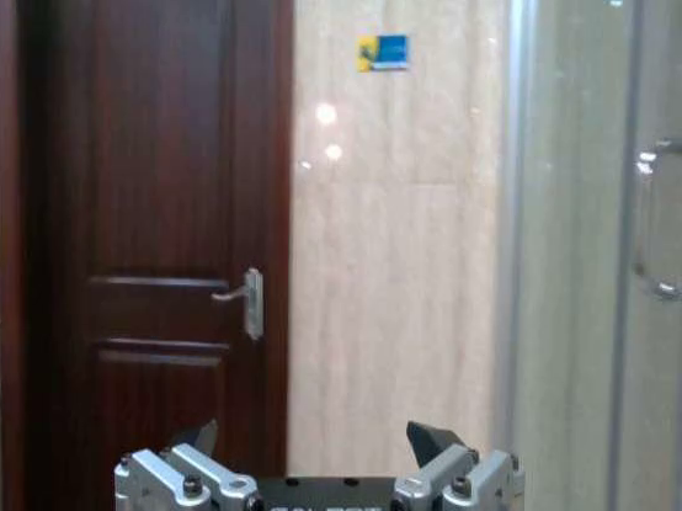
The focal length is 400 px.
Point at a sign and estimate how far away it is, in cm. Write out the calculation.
Position in the image: (382, 53)
Edges: (358, 53), (408, 53)
Span in pixels = 408 - 358 = 50 px
Physical span ~ 12.0 cm
Distance = focal length * physical span / span in pixels = 400 * 12.0 / 50 = 96.0 cm
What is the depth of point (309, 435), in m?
1.036
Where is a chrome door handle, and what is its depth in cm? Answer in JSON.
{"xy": [251, 291], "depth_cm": 112.4}
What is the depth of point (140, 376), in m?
1.181
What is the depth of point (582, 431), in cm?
66.4
